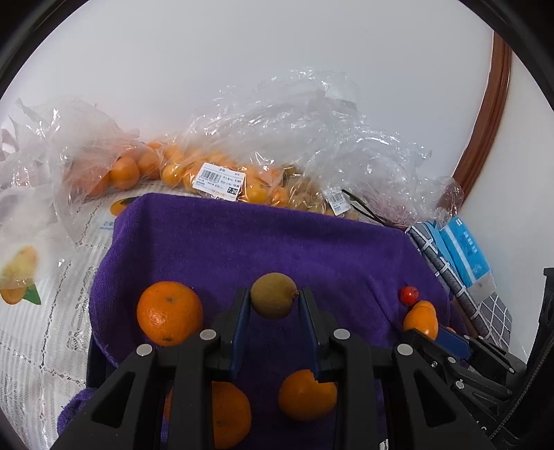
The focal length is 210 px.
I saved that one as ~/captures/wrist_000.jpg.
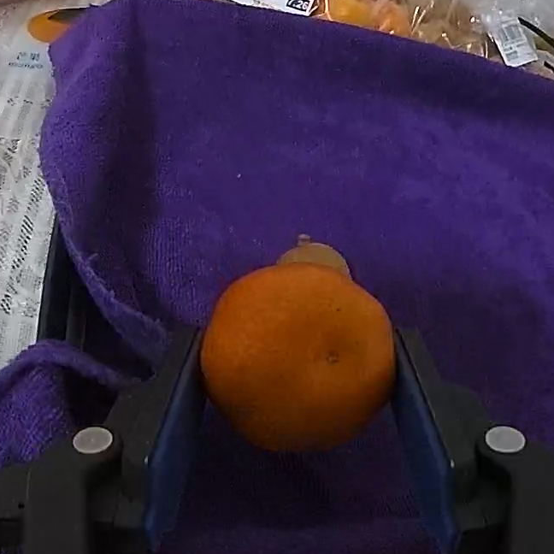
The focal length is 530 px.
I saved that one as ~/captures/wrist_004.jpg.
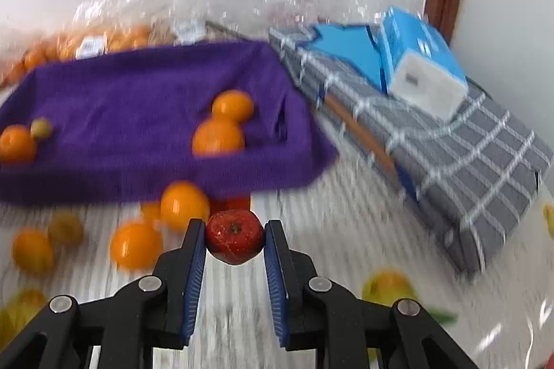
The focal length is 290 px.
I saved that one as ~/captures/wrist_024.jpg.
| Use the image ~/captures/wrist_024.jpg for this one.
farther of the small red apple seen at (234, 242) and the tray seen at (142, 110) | tray |
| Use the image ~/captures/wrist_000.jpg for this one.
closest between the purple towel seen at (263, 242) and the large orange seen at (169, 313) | large orange |
